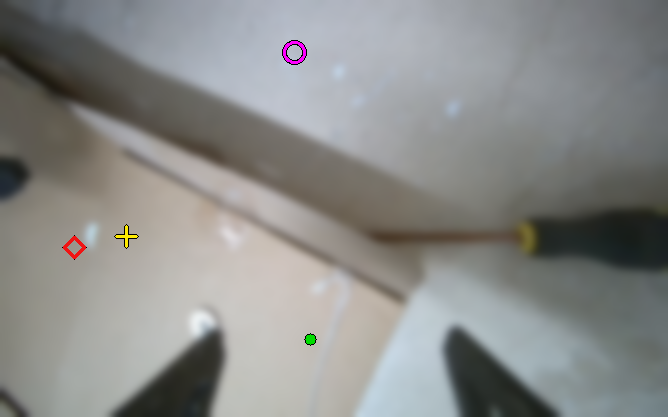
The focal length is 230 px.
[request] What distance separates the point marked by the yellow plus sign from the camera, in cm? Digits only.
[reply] 19.6
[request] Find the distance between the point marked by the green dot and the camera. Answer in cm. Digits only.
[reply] 16.1
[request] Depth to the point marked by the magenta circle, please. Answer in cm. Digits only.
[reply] 15.6
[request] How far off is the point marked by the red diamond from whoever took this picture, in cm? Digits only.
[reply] 21.5
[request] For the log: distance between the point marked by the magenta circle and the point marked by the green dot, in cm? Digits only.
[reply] 18.2
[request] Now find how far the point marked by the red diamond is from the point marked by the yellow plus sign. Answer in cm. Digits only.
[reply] 6.8
